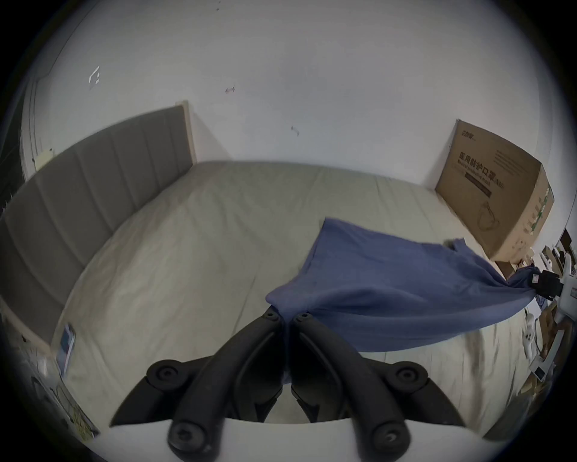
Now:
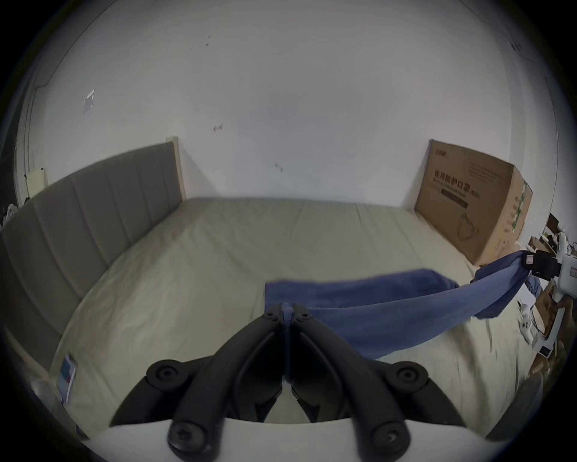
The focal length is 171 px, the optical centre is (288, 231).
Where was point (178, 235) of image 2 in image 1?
[185, 198]
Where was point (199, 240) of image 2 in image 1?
[206, 203]
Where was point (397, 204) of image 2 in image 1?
[418, 181]
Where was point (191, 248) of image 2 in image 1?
[197, 211]
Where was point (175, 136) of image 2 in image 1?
[185, 99]
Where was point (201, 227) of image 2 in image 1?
[209, 190]
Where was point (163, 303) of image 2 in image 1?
[162, 269]
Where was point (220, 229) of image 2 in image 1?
[229, 192]
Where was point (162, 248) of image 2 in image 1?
[167, 211]
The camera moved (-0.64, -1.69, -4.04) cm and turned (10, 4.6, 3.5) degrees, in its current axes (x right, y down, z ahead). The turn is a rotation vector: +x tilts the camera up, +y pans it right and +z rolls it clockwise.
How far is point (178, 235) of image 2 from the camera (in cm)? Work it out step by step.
Match in image 1: (185, 198)
Lens distortion: too large to triangulate
Depth by eye ≈ 57.1 cm
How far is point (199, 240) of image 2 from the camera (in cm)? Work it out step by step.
Match in image 1: (206, 203)
Lens distortion: too large to triangulate
Depth by eye ≈ 54.7 cm
